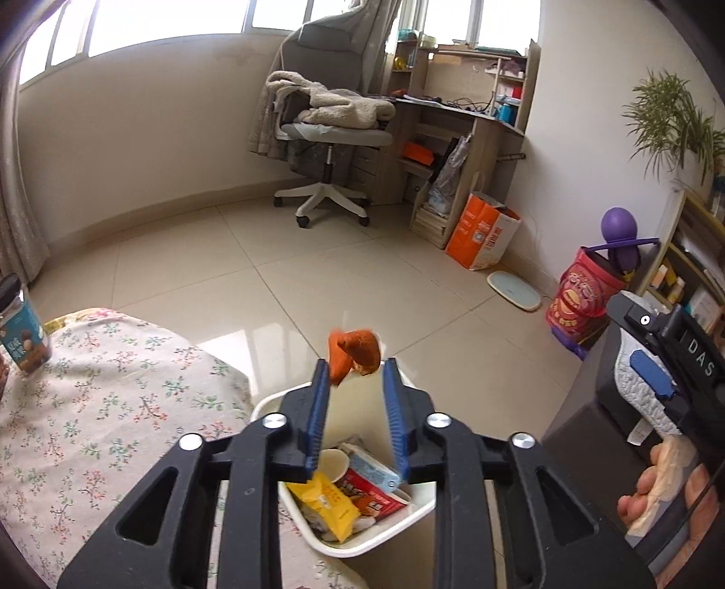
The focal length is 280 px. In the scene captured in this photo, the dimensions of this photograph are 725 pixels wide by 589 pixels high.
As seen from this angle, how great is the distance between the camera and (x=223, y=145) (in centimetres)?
125.2

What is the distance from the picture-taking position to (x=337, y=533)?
27.2 cm

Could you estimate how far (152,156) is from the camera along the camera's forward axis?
3.366 feet

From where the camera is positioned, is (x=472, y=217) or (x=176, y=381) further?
(x=472, y=217)

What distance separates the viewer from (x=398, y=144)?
151.7cm

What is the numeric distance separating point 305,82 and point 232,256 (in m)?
0.889

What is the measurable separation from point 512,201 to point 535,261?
32.6cm

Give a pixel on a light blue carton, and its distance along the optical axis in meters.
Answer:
[374, 469], 0.390 meters

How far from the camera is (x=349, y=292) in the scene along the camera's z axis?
3.184 feet

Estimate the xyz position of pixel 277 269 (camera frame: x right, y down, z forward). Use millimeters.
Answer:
(-298, -113, 1017)

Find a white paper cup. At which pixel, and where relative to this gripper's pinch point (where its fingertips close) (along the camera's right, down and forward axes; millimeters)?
(333,461), offset (-38, 225, 264)

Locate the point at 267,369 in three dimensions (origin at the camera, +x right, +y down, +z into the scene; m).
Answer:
(-0.228, 0.178, 0.671)

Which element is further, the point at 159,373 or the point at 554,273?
the point at 554,273

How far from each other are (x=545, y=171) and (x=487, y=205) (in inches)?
15.63

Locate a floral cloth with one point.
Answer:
(104, 407)

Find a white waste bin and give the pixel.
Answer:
[398,516]

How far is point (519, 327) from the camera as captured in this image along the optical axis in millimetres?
953

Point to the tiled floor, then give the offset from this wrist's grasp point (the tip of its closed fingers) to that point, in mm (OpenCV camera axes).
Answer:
(317, 272), offset (-149, -139, 907)

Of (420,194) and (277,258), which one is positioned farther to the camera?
(420,194)

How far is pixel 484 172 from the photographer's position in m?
1.189

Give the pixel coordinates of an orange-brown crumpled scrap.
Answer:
[353,355]

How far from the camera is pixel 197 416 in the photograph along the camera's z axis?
284 millimetres

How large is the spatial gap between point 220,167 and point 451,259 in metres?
1.351
